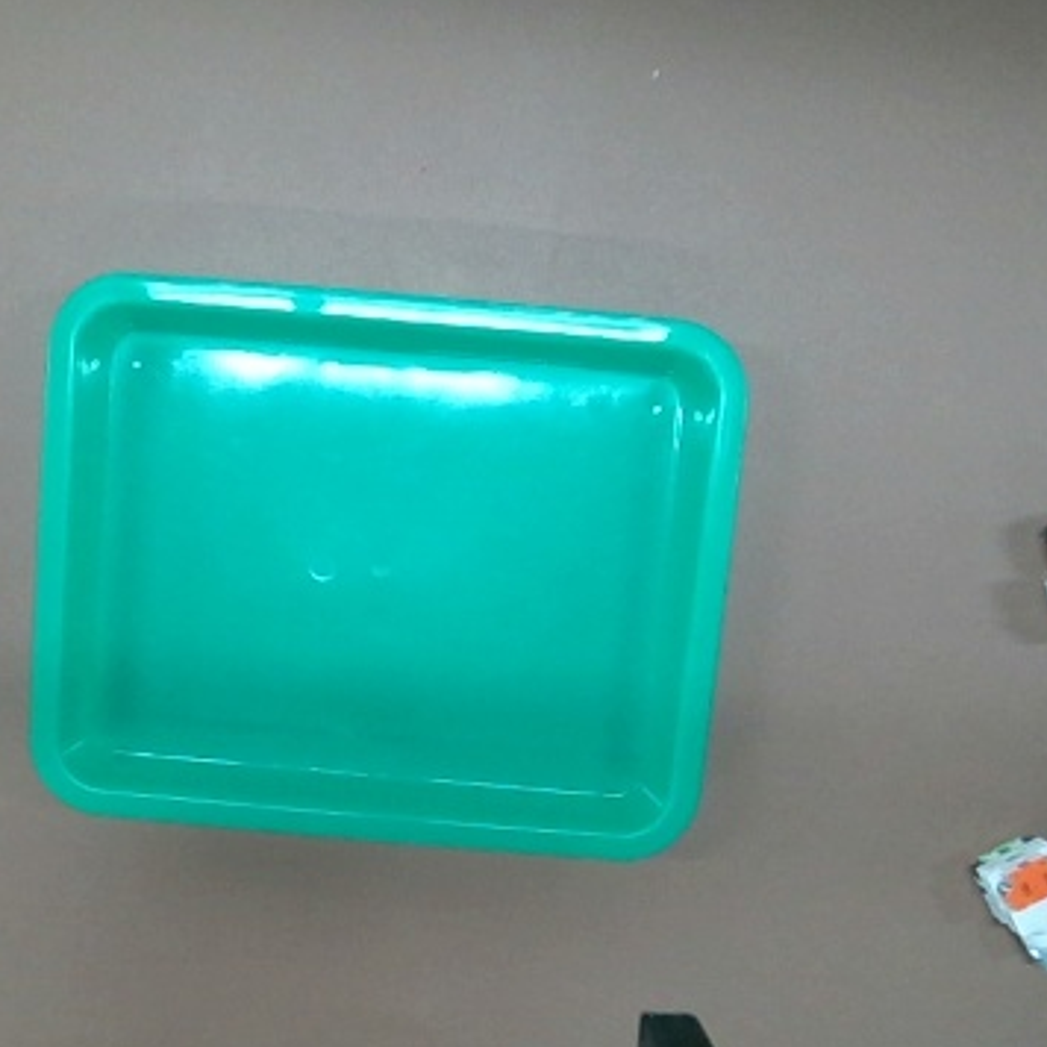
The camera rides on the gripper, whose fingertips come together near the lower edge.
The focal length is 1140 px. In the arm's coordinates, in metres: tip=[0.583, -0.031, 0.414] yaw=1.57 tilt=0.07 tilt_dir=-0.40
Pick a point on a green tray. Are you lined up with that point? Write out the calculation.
Green tray: pixel (383, 551)
Where the gripper would land: (378, 607)
Error right in the picture: about 0.003 m
Error up in the picture: about 0.028 m
Picture right, in the arm's axes = (cos(yaw), sin(yaw)) = (cos(1.57), sin(1.57)) = (0.001, 1.000)
Picture up, in the arm's axes = (-sin(yaw), cos(yaw)) = (-1.000, 0.001)
Move = error right * picture right + error up * picture up = 0.003 * (0.001, 1.000) + 0.028 * (-1.000, 0.001) = (-0.028, 0.003) m
Target = tip + move = (0.583, -0.031) + (-0.028, 0.003) = (0.555, -0.028) m
Distance to move = sqrt((-0.028)^2 + 0.003^2) = 0.028 m
Lined up (within 0.02 m)? 0.028 >= 0.02, so no
